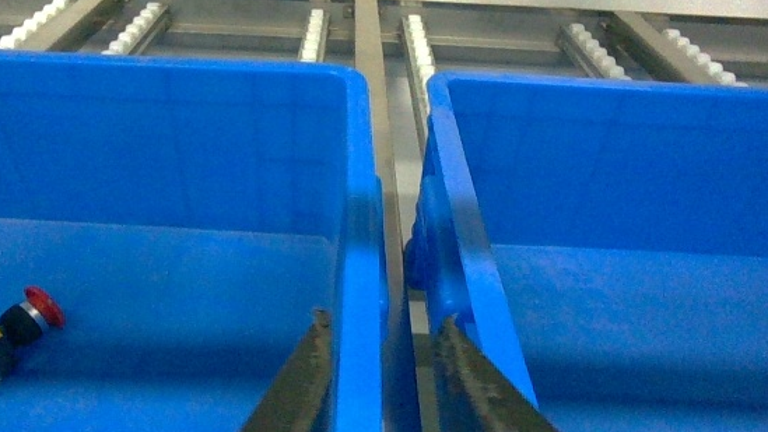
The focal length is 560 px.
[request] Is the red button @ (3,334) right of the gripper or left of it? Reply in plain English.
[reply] Relative to the end effector, the red button @ (3,334) falls on the left.
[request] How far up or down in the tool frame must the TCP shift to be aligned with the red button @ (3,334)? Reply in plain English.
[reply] In gripper coordinates, the vertical correction needed to align with the red button @ (3,334) is 18.3 cm down.
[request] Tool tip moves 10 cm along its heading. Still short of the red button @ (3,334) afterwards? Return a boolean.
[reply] true
